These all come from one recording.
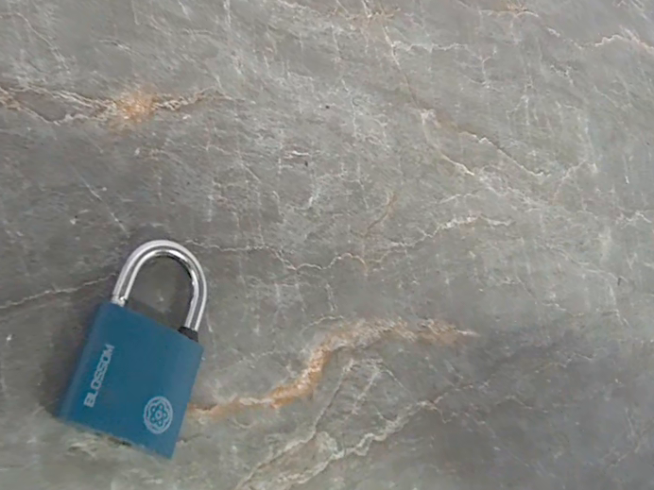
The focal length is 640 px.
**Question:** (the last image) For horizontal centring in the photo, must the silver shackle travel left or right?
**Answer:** Right.

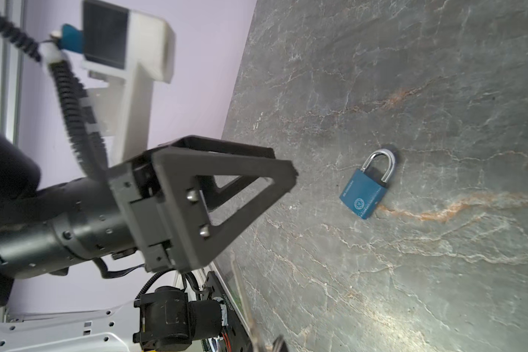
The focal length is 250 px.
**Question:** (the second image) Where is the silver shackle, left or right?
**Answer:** Right.

